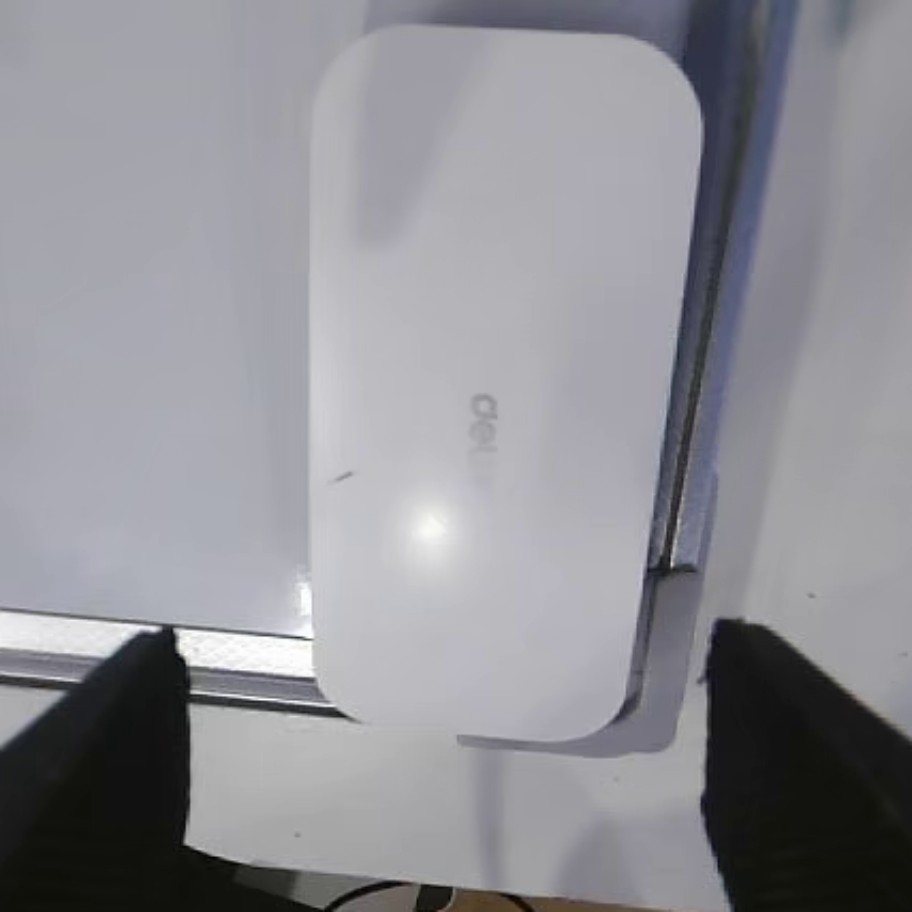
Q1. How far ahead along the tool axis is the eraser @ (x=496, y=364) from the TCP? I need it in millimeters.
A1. 72 mm along the approach axis.

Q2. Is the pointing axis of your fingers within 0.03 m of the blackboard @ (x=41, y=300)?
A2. no

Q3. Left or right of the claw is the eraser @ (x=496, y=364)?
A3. From what I can see, right.

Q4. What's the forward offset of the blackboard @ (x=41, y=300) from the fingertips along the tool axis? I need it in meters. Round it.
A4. I'd say 0.12 m.

